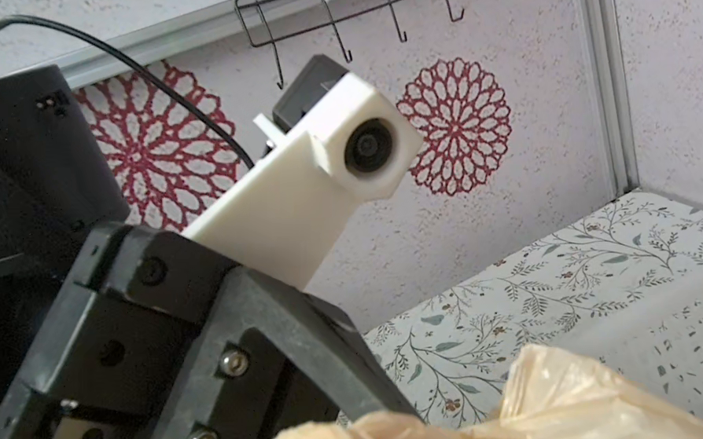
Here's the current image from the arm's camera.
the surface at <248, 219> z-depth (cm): 18
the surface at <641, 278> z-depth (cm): 53
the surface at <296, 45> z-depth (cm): 64
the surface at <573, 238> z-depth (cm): 66
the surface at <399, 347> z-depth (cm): 62
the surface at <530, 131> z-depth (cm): 73
